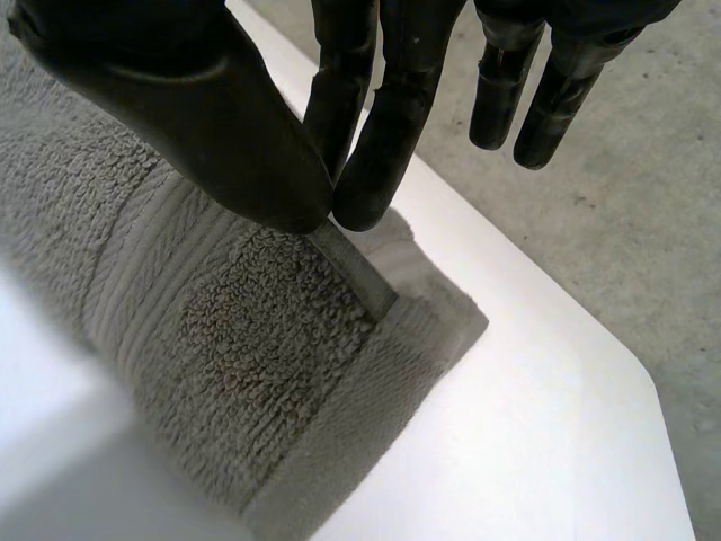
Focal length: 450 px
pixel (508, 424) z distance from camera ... 12.1 inches.
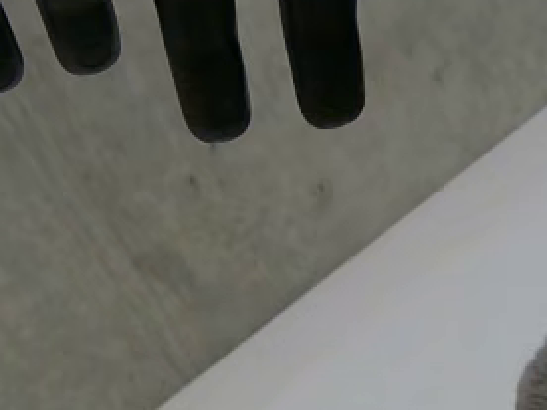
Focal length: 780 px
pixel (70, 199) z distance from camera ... 26.5 inches.
